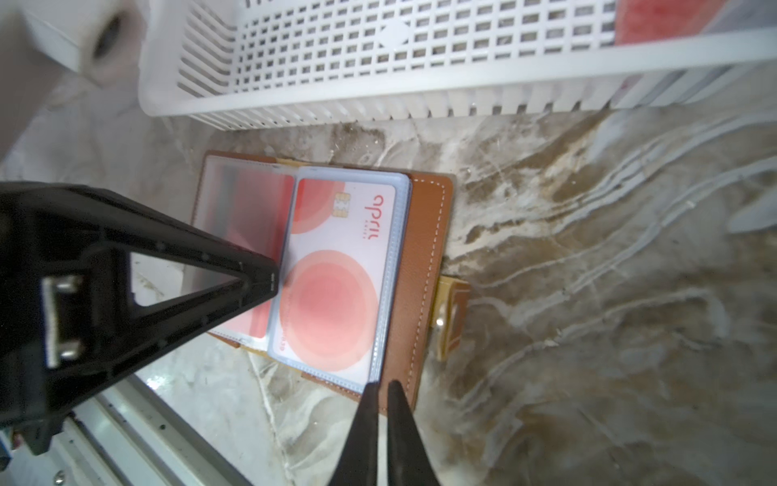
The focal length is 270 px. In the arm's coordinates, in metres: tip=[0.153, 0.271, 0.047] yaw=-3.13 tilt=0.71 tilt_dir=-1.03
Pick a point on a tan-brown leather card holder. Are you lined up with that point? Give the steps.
Tan-brown leather card holder: pixel (424, 252)
Going straight down, the gripper lands at: (404, 372)
Gap right in the picture ≈ 0.011 m
Gap up in the picture ≈ 0.049 m
Picture right, in the arm's axes = (cos(yaw), sin(yaw)) = (cos(-3.13), sin(-3.13)) = (-1.000, -0.012)
Picture up, in the arm's axes = (-sin(yaw), cos(yaw)) = (0.012, -1.000)
Move = gap right * picture right + gap up * picture up = 0.011 * (-1.000, -0.012) + 0.049 * (0.012, -1.000) = (-0.010, -0.049) m
Target = tip + move = (0.153, 0.271) + (-0.010, -0.049) = (0.143, 0.222) m
Length of the move = sqrt((-0.010)^2 + (-0.049)^2) = 0.050 m
Lined up (within 0.02 m)? 0.050 >= 0.02, so no
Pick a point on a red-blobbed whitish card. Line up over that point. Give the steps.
Red-blobbed whitish card: pixel (336, 295)
Going straight down, the gripper lands at: (404, 372)
Gap right in the picture ≈ -0.032 m
Gap up in the picture ≈ 0.030 m
Picture right, in the arm's axes = (cos(yaw), sin(yaw)) = (cos(-3.13), sin(-3.13)) = (-1.000, -0.012)
Picture up, in the arm's axes = (-sin(yaw), cos(yaw)) = (0.012, -1.000)
Move = gap right * picture right + gap up * picture up = -0.032 * (-1.000, -0.012) + 0.030 * (0.012, -1.000) = (0.032, -0.030) m
Target = tip + move = (0.153, 0.271) + (0.032, -0.030) = (0.185, 0.241) m
Length of the move = sqrt(0.032^2 + (-0.030)^2) = 0.044 m
Lined up already (within 0.02 m)? 0.044 >= 0.02, so no
